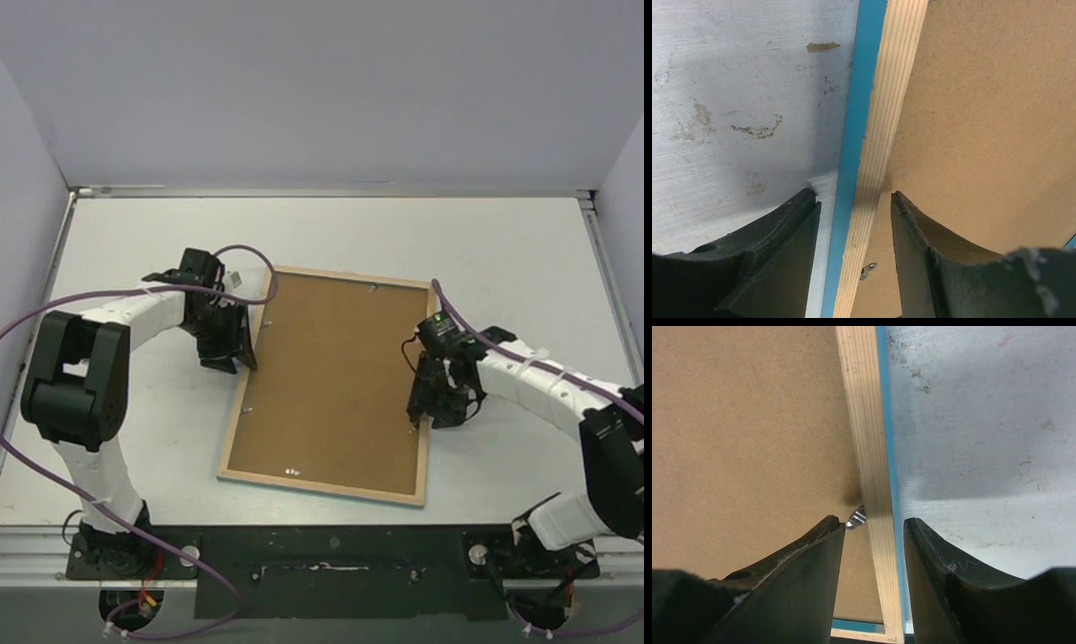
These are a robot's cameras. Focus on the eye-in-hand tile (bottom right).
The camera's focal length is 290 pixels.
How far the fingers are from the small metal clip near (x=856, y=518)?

0.015 m

